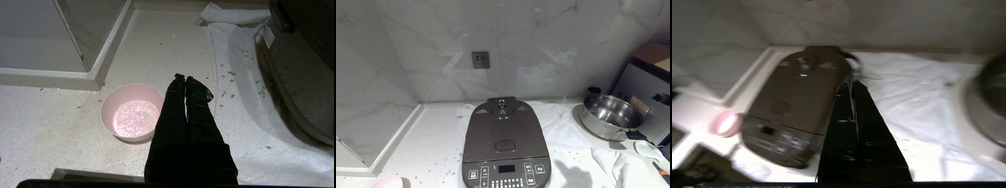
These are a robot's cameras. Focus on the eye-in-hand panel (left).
<question>Let me know the depth of the bowl near (x=131, y=112). [centimetres] Format: JSON</question>
<answer>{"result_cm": 35.8}</answer>
<question>Guess how far the point at (x=325, y=106) is from the lens. [centimetres] Format: JSON</question>
<answer>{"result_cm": 25.5}</answer>
<question>For this image, is the point at (x=162, y=92) less than 20 cm away from the camera? Format: JSON</question>
<answer>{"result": false}</answer>
<question>distance camera the point at (x=302, y=165)
[centimetres] Format: JSON</question>
<answer>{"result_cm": 29.7}</answer>
<question>How far are the point at (x=60, y=131) and the bowl near (x=131, y=112) from each other (centimetres)? Format: JSON</question>
<answer>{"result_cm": 14.3}</answer>
<question>Give me the depth of the point at (x=283, y=62). [centimetres] Format: JSON</question>
<answer>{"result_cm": 33.9}</answer>
